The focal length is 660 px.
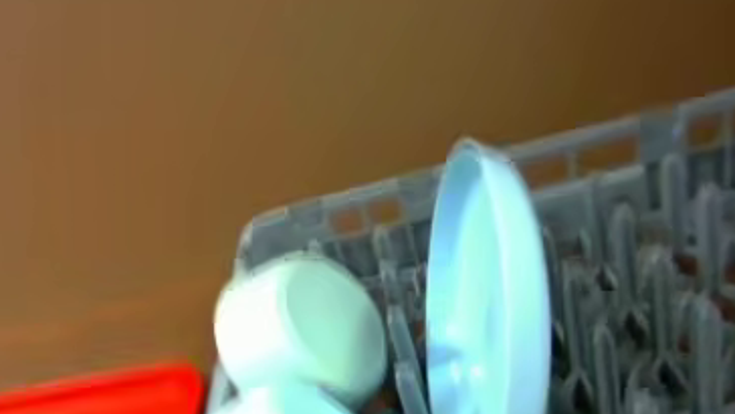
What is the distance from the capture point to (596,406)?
41.2cm

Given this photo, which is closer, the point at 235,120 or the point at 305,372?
the point at 305,372

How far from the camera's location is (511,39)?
0.60m

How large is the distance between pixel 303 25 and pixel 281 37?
22 millimetres

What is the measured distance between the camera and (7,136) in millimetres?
597

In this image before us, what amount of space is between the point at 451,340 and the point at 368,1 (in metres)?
0.30

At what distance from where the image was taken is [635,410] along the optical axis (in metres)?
0.32

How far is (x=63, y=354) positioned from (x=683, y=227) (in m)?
0.57

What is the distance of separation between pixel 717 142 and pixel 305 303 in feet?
1.16

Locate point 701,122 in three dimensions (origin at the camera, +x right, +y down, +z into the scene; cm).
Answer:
(25.4, -6.5, 54.6)

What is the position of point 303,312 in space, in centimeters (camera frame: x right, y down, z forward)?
(-3.9, 6.4, 39.6)

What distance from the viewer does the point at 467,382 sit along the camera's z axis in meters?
0.42

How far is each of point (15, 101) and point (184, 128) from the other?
16.2 cm

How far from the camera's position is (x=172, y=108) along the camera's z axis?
1.964 ft

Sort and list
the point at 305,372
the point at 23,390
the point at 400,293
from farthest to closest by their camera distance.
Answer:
the point at 23,390, the point at 400,293, the point at 305,372

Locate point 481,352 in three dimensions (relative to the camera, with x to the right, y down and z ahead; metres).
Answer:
(0.068, 0.089, 0.409)

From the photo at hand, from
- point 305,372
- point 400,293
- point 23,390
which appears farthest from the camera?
point 23,390

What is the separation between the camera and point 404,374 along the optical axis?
15.05 inches

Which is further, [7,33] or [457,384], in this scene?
[7,33]

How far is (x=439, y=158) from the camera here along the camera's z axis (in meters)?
0.64

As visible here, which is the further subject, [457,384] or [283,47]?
[283,47]

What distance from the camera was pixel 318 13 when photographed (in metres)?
0.57

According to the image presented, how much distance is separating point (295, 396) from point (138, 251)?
0.40m
